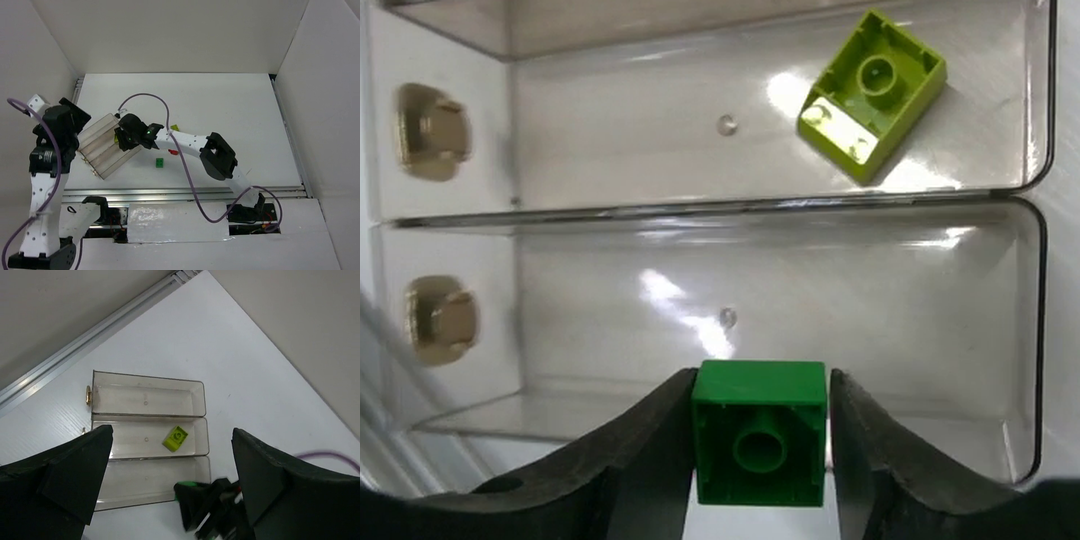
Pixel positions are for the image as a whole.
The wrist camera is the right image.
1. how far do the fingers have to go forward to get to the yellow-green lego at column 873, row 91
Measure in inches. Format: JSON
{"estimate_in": 4.1}
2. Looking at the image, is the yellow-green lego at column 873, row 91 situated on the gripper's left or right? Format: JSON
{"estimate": "right"}
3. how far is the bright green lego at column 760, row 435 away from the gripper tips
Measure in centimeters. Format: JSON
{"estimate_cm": 1.6}
